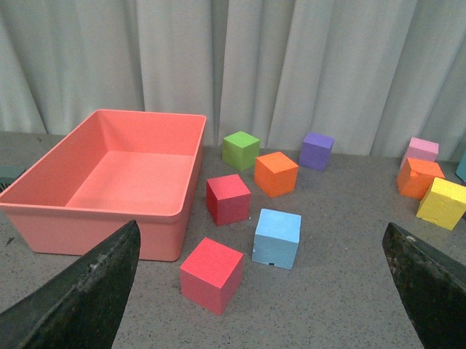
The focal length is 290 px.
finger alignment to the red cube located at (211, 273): left: 4 centimeters and down: 21 centimeters
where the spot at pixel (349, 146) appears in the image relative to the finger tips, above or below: above
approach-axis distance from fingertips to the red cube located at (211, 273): 17 centimeters
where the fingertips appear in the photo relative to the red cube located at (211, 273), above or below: above
